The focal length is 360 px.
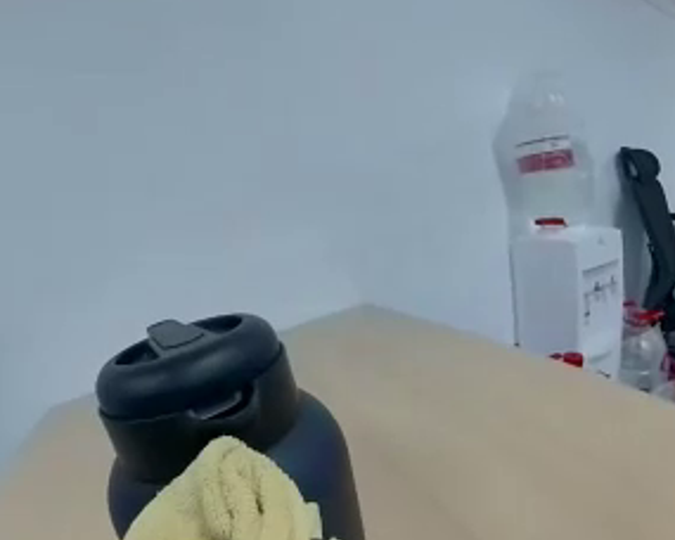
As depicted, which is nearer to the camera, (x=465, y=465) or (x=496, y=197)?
(x=465, y=465)

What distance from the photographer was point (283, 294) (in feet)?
3.757

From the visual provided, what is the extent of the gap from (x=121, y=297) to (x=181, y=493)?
1.046 m

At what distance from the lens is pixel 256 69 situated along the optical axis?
3.671ft

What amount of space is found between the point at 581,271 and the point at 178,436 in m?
1.445

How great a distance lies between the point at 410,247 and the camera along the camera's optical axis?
1.314m

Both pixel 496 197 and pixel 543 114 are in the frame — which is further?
pixel 496 197

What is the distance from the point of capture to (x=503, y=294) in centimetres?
148.6

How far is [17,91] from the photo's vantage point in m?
0.848

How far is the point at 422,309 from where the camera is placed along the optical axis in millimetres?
1339

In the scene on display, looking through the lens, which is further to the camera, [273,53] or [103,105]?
[273,53]

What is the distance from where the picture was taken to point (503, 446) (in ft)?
1.305

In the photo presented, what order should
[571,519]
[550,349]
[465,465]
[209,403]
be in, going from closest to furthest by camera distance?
[209,403], [571,519], [465,465], [550,349]

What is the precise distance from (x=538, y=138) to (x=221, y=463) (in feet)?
5.021

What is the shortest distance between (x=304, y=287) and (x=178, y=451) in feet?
3.463

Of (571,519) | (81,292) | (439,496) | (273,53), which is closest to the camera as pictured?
(571,519)

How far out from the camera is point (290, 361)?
2.726 feet

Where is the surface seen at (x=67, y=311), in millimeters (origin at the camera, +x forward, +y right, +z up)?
(897, -798, -86)

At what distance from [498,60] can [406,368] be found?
1448 millimetres

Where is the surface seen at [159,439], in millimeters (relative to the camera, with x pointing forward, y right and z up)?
(116, -67, -63)

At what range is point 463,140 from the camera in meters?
1.397

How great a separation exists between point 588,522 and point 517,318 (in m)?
1.360

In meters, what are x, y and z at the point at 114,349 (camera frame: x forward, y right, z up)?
(0.946, -0.670, -0.216)
